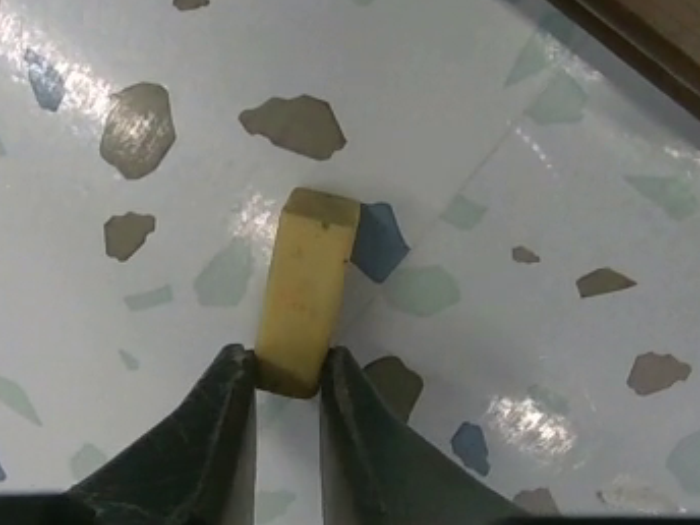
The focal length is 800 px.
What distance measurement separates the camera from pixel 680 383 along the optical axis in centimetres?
15.4

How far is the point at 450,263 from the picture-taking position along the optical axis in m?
0.152

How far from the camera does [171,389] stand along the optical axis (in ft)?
0.546

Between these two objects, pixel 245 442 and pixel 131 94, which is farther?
pixel 131 94

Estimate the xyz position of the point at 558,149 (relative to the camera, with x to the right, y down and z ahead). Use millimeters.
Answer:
(37, -20, 144)

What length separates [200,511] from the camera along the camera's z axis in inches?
2.90

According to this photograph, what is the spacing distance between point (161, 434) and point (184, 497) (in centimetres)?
2.1

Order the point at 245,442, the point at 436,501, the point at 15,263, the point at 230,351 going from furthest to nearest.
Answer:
the point at 15,263 → the point at 230,351 → the point at 245,442 → the point at 436,501

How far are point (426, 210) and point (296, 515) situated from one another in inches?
2.85

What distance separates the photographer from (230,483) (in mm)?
87

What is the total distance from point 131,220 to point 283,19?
0.162ft

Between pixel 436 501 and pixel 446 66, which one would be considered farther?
pixel 446 66

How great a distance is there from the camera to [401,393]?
0.161 meters

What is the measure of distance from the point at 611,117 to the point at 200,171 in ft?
0.246

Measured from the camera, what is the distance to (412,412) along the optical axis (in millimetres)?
162

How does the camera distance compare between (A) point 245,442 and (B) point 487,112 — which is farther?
(B) point 487,112

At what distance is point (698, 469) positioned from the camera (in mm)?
158

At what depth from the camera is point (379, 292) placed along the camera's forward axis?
0.509ft

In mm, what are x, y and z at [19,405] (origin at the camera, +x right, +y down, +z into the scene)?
(-73, 32, 172)

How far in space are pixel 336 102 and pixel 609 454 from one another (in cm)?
8.6

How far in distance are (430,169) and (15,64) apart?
82mm

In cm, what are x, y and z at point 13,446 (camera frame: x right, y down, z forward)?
(-7.6, 4.2, 17.5)

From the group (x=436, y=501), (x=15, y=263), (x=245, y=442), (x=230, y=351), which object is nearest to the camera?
(x=436, y=501)
